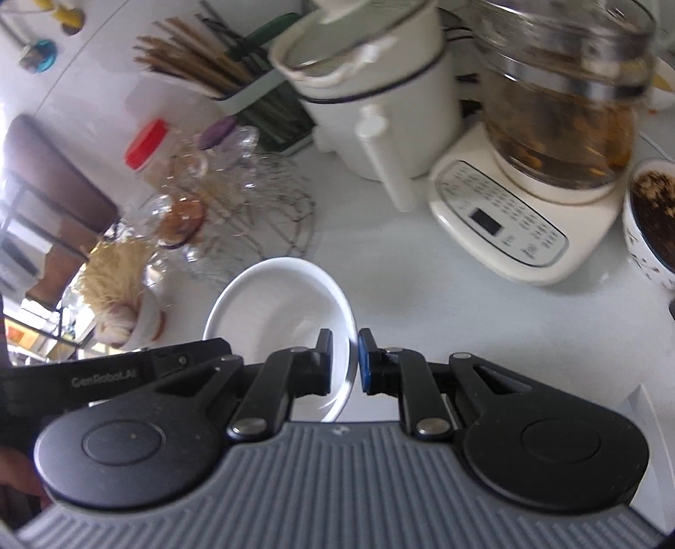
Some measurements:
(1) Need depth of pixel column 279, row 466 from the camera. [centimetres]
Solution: 4.5
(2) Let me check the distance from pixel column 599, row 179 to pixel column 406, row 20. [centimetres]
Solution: 20.2
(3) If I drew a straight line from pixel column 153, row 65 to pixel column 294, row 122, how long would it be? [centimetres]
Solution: 22.2
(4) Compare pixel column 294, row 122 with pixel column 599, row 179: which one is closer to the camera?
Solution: pixel column 599, row 179
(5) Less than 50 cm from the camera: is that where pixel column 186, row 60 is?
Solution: yes
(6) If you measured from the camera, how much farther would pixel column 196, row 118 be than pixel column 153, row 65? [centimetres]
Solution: 11.3
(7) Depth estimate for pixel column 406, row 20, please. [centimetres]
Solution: 18.7
